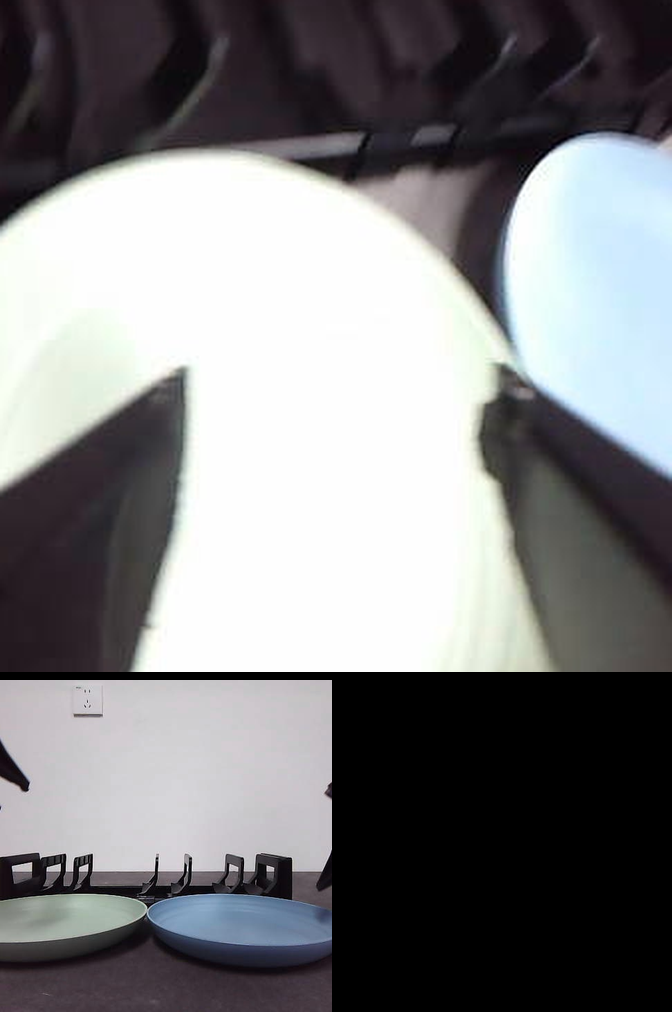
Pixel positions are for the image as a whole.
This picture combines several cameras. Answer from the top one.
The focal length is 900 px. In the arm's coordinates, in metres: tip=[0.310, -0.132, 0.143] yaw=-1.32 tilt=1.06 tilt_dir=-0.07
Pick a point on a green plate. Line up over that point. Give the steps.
Green plate: pixel (209, 394)
Going straight down, the gripper lands at: (78, 593)
Gap right in the picture ≈ 0.030 m
Gap up in the picture ≈ 0.059 m
Picture right, in the arm's axes = (cos(yaw), sin(yaw)) = (cos(-1.32), sin(-1.32)) = (0.248, -0.969)
Picture up, in the arm's axes = (-sin(yaw), cos(yaw)) = (0.969, 0.248)
Move = gap right × picture right + gap up × picture up = 0.030 × (0.248, -0.969) + 0.059 × (0.969, 0.248) = (0.065, -0.014) m
New position = tip + move = (0.310, -0.132) + (0.065, -0.014) = (0.375, -0.146) m
Distance to move = √(0.065² + (-0.014)²) = 0.066 m
Lined up before the move (within 0.02 m)? 0.066 ≥ 0.02, so no
